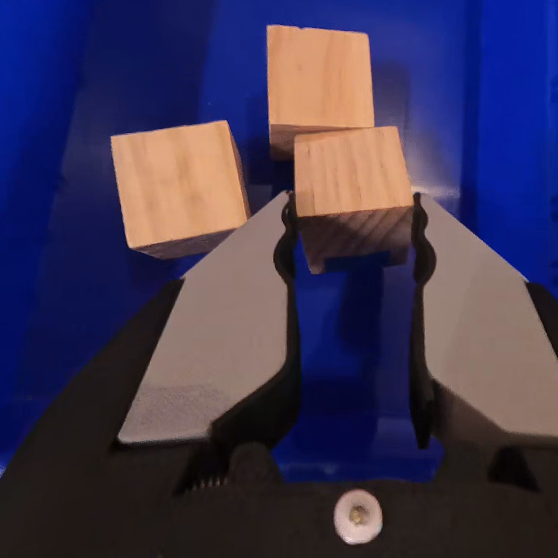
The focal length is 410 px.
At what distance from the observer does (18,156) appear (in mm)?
164

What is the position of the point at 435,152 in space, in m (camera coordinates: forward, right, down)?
(0.183, 0.077, -0.062)

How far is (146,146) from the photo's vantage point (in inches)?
5.66

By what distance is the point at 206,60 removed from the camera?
0.19m

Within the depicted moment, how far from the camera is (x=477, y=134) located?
182 mm

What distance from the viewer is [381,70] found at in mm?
185

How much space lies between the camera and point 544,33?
13.6 cm

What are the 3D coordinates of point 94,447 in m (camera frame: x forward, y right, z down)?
(0.070, -0.026, 0.024)

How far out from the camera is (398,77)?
0.18 m

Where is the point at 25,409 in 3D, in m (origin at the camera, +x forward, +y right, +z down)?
(0.177, -0.089, 0.045)

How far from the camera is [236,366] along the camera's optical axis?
0.08 m

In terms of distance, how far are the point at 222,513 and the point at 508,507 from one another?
0.04 metres

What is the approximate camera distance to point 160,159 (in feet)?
0.47
